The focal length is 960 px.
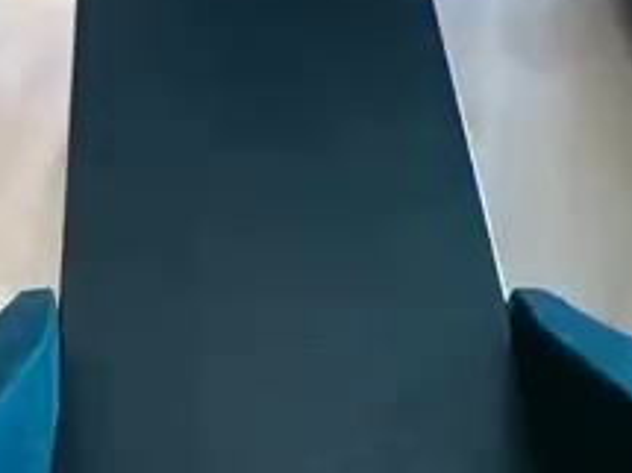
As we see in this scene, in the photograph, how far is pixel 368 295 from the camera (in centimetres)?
10.2

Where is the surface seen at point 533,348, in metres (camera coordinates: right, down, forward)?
(0.021, 0.011, 0.100)

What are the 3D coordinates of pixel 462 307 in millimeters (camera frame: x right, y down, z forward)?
(15, 7, 102)

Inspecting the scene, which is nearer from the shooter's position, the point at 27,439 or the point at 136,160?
the point at 27,439

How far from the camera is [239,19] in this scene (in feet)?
0.40

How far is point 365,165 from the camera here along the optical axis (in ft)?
0.36

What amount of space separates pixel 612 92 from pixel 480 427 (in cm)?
16.9

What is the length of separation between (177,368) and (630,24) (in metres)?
0.20

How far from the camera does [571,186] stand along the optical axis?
0.23 metres

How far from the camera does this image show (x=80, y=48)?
0.387 feet

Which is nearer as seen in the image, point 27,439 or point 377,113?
point 27,439

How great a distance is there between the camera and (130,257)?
0.338ft

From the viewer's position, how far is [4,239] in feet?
0.65

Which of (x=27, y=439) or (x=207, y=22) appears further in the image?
(x=207, y=22)

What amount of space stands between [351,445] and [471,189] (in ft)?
0.11

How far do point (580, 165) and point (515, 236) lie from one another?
0.091 feet

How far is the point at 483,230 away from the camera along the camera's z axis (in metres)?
0.11
